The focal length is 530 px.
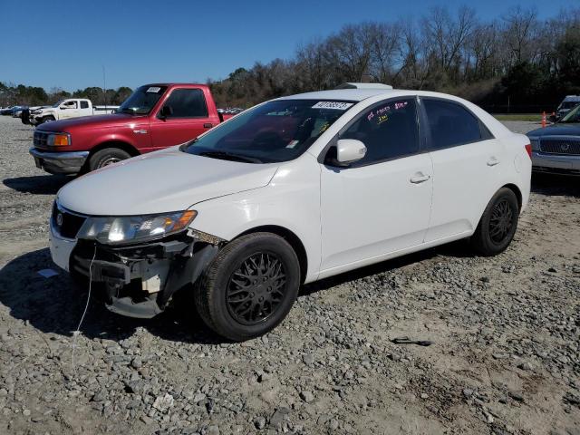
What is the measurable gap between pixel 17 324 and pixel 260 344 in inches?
67.8

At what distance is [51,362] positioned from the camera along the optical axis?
3207 mm

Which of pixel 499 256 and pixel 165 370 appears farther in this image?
pixel 499 256

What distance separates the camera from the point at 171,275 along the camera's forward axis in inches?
124

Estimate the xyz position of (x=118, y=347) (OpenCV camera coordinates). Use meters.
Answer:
(-1.11, 0.84, 3.40)

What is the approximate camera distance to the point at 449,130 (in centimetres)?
470

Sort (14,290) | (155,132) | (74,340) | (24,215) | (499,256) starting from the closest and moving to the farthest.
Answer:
(74,340) → (14,290) → (499,256) → (24,215) → (155,132)

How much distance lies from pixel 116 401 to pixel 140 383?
0.18m

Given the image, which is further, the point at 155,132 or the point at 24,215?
the point at 155,132

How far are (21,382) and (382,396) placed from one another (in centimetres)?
205

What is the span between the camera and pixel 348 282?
4.56 meters

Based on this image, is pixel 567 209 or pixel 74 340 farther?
pixel 567 209

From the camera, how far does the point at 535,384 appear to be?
305cm

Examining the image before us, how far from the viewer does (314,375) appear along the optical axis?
313 centimetres

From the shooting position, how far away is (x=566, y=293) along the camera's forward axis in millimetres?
4402

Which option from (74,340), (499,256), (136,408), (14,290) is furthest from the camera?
(499,256)

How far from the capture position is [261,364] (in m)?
3.23

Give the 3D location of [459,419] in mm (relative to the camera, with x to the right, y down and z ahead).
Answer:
(885, 1051, 2738)

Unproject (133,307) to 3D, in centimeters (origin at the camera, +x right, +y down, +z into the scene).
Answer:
(-93, 54, 313)

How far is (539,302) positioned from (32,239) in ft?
16.5

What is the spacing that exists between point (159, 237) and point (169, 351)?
2.63ft

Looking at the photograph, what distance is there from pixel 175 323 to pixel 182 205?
39.7 inches

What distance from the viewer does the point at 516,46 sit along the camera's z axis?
253 feet
